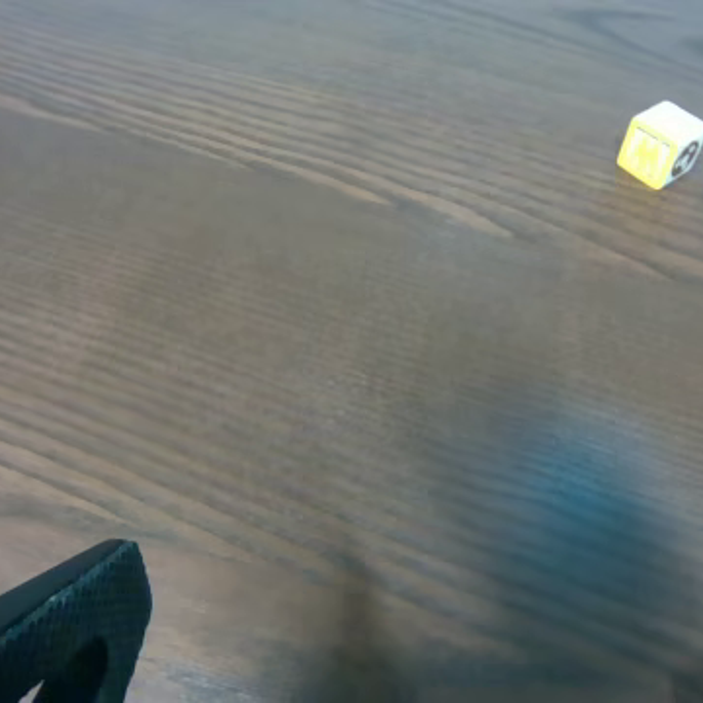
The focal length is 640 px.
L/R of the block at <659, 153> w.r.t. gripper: right
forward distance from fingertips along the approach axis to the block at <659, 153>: 27.0 centimetres
